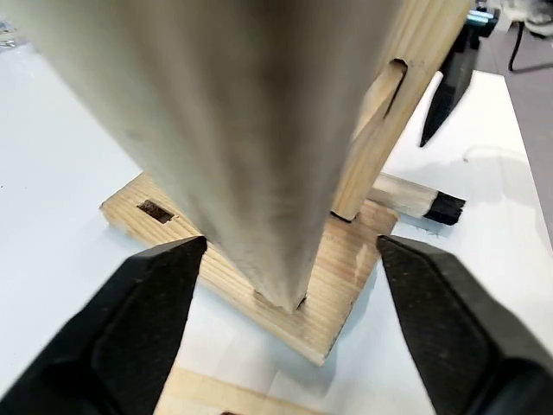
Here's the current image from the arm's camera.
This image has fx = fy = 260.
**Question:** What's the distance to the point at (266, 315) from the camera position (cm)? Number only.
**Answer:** 18.5

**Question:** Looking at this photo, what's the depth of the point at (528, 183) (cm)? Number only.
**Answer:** 32.7

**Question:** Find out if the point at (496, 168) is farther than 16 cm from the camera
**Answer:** yes

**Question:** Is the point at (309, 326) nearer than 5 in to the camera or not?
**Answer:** no

